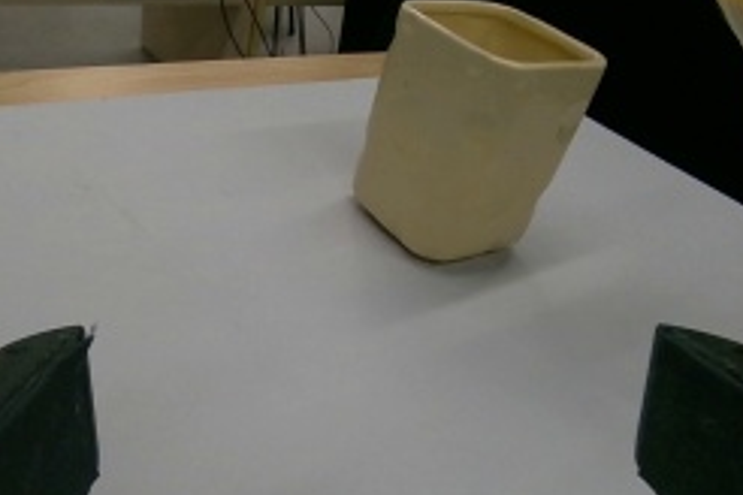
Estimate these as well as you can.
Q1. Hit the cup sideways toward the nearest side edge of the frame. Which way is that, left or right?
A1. right

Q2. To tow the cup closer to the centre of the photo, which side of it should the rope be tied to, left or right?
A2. left

